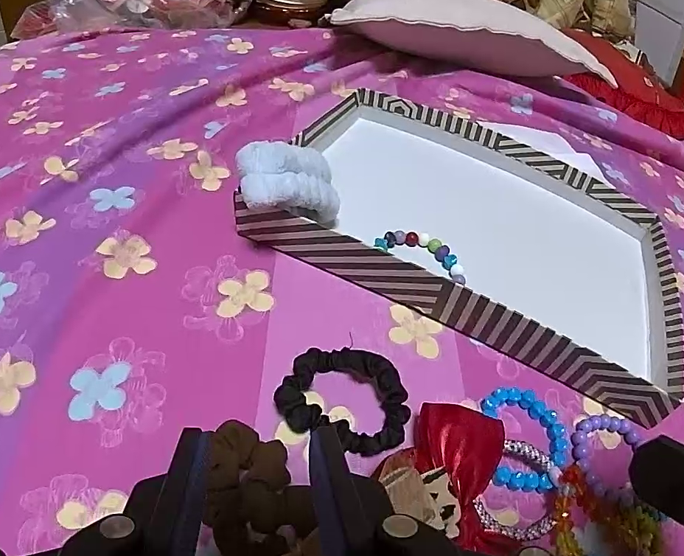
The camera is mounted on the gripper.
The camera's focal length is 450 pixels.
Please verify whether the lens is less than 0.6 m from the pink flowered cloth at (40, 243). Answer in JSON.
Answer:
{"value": true}
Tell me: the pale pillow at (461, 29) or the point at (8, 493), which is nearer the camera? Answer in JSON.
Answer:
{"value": "point at (8, 493)"}
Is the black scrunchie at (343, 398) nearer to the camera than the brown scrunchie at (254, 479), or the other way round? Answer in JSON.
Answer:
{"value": "brown scrunchie"}
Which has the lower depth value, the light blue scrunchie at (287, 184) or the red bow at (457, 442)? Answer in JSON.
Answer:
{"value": "red bow"}
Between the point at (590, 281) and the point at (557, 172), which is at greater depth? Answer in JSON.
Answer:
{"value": "point at (557, 172)"}
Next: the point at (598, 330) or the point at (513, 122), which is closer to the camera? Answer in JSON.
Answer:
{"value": "point at (598, 330)"}
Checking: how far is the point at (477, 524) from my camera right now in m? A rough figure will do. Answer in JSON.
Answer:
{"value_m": 0.18}
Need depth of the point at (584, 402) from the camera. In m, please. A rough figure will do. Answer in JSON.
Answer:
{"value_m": 0.26}
